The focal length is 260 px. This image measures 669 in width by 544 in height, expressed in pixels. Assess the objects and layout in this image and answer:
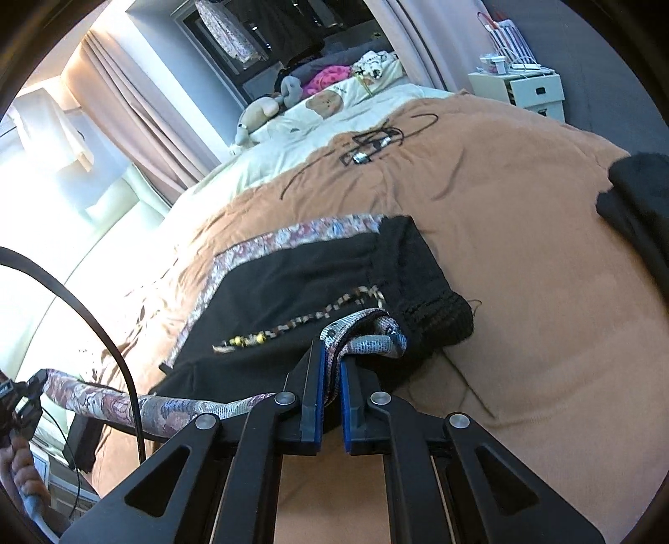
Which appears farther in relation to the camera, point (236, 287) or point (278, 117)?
point (278, 117)

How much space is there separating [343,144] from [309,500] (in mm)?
816

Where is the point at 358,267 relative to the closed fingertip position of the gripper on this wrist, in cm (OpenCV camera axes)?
(3.1, -5.2, 16.9)

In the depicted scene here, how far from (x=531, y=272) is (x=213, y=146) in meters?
1.726

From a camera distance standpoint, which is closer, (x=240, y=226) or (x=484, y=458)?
(x=484, y=458)

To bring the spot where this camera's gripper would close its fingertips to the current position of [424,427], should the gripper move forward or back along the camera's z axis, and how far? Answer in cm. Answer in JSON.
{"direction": "back", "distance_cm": 6.1}

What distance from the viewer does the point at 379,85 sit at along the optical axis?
114.5 cm

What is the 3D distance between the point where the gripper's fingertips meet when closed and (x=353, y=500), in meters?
0.166

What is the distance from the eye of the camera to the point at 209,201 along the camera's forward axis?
1.002 meters

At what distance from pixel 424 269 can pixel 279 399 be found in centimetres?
20.7

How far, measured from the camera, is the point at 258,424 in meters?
0.066

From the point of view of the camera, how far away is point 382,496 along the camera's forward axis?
168 mm

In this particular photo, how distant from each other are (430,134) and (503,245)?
0.371 metres

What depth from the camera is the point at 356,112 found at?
103.5 centimetres

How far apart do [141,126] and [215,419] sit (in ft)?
6.044

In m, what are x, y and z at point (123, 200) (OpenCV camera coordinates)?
(-1.368, -0.531, 1.269)

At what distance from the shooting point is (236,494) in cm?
4.1

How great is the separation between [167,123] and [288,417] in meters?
1.780

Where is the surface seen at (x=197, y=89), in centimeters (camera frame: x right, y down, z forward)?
(-88.8, -128.6, 123.7)

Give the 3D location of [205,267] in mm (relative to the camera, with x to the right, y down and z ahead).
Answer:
(-364, -39, 705)

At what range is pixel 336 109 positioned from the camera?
1.251 m

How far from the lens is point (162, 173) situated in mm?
1369

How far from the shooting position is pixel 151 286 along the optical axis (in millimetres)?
876

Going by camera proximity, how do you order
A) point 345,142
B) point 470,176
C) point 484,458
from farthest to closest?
point 345,142, point 470,176, point 484,458

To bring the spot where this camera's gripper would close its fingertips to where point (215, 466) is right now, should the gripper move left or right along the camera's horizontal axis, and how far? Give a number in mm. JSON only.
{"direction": "left", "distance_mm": 34}

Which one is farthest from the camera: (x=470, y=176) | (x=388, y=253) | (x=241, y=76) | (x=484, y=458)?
(x=241, y=76)

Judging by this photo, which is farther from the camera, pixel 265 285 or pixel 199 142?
pixel 199 142
